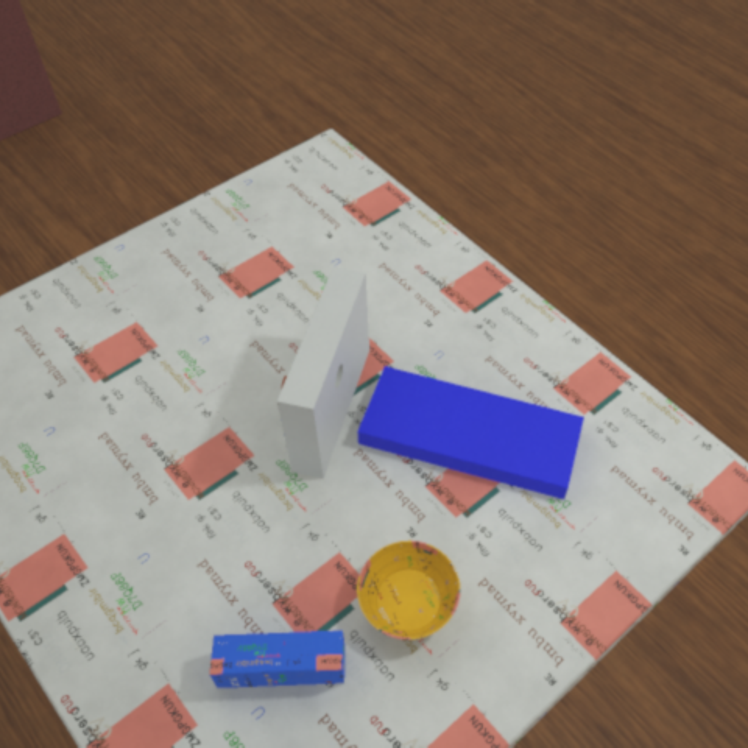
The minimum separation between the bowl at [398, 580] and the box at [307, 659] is 0.9 in.
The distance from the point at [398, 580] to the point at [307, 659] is 4.6 in.
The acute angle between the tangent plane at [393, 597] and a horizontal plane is 0°.
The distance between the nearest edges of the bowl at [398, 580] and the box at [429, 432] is 3.9 in.
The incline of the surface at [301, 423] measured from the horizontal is 90°.
